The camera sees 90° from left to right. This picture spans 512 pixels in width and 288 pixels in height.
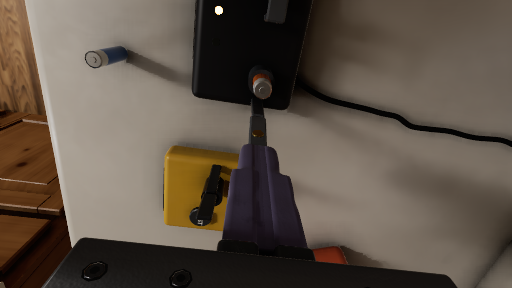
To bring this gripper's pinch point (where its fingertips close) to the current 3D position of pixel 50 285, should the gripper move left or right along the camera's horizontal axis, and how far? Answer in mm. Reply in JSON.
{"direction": "left", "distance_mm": 40}

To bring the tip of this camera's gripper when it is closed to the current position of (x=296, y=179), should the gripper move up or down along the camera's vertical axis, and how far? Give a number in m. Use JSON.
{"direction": "down", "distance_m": 0.031}

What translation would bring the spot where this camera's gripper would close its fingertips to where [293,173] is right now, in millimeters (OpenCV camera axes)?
(46, 23, 164)

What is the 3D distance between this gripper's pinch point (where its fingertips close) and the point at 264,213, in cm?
6.0

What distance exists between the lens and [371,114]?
0.938 feet

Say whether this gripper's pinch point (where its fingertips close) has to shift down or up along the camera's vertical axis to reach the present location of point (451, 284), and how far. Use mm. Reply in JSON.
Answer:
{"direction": "down", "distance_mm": 23}

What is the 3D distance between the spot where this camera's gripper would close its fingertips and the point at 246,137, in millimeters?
144

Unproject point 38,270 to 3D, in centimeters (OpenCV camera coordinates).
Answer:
(-46.0, 26.7, 54.7)

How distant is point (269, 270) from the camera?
6.1 centimetres

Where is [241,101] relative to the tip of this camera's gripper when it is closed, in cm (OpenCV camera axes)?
(-1.3, -5.3, 8.9)

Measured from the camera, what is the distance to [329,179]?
0.321 meters

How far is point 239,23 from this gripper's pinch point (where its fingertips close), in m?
0.128

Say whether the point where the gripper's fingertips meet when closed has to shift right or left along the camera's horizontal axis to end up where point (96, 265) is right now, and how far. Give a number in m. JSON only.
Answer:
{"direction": "left", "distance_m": 0.034}

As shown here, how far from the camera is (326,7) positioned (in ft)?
0.788

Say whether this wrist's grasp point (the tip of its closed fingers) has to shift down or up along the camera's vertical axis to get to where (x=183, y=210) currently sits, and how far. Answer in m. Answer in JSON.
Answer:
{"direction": "down", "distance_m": 0.064}

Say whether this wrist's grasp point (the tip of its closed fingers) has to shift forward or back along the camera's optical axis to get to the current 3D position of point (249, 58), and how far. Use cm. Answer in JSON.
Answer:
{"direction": "forward", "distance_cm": 7.2}

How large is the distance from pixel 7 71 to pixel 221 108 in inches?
54.81

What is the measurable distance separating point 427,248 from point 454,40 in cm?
28.5

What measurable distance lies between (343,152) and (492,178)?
7.75 inches

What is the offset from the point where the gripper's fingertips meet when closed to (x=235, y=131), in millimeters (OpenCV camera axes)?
(-23, -27, 139)
